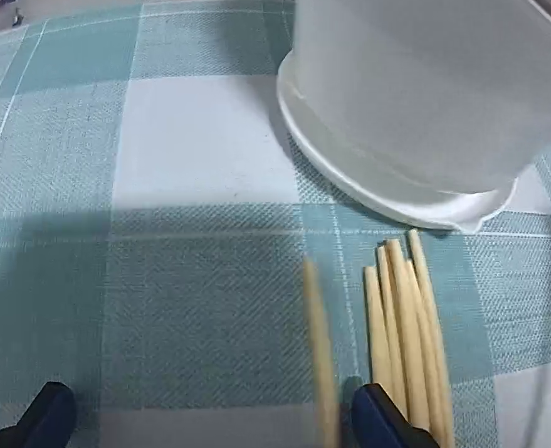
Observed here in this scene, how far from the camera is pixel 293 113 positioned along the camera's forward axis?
5.82 inches

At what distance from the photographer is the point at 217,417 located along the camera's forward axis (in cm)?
10.6

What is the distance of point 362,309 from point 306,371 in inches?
1.18

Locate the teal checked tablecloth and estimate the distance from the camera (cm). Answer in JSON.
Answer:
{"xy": [188, 144], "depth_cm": 15.4}

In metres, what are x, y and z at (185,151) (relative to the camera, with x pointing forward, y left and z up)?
(0.152, 0.035, 0.030)

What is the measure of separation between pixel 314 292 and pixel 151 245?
59 millimetres

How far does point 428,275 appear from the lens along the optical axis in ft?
0.457

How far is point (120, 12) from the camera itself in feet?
0.652

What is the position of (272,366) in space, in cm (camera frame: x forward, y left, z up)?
(11.6, 0.0, -4.5)

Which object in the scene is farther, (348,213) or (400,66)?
(348,213)

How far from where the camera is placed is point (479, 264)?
0.148 metres

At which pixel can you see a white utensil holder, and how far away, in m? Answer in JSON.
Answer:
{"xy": [420, 68], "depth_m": 0.090}

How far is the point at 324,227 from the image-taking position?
5.67 inches

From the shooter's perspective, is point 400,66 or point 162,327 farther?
point 162,327

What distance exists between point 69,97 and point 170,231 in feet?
0.303

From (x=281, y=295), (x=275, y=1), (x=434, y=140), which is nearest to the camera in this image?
(x=434, y=140)

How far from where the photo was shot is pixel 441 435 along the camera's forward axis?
0.109 meters

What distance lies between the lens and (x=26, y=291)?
0.114m

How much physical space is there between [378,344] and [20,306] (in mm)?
125
